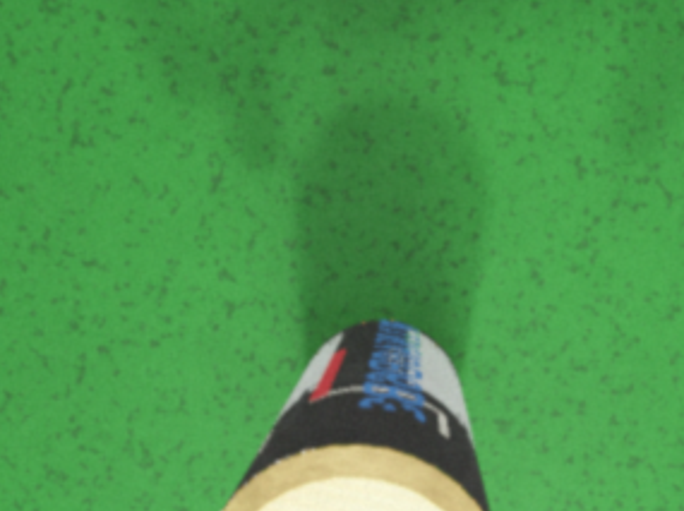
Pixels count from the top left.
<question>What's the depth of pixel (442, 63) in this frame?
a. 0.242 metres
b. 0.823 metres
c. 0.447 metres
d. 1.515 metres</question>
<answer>a</answer>
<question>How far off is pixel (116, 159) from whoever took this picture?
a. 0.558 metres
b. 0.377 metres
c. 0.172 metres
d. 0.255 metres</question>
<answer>d</answer>
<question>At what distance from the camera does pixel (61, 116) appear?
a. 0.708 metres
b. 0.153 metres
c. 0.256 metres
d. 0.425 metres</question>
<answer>c</answer>
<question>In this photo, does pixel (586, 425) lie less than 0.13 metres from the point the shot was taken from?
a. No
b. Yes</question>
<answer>a</answer>
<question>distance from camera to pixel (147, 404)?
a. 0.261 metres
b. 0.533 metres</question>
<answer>a</answer>
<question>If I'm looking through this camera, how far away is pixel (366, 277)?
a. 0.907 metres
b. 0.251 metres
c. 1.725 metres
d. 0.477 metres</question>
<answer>b</answer>
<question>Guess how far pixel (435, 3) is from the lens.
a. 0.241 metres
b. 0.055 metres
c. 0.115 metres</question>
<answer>a</answer>
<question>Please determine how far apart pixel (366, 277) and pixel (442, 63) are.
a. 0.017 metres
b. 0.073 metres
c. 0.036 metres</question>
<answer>b</answer>
